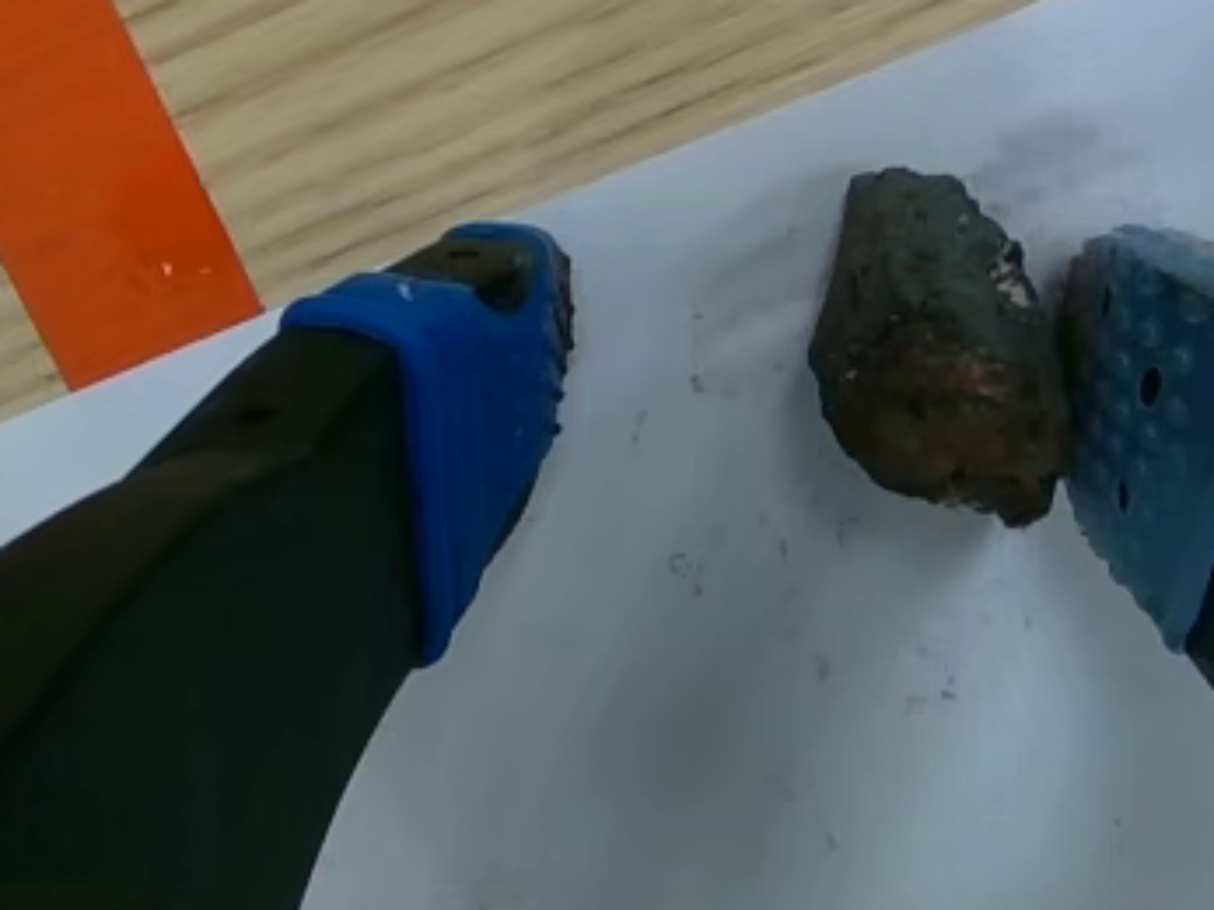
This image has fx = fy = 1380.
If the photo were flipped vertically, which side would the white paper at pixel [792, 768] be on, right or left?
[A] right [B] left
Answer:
[A] right
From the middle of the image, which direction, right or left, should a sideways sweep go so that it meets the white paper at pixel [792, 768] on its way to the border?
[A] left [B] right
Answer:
[B] right
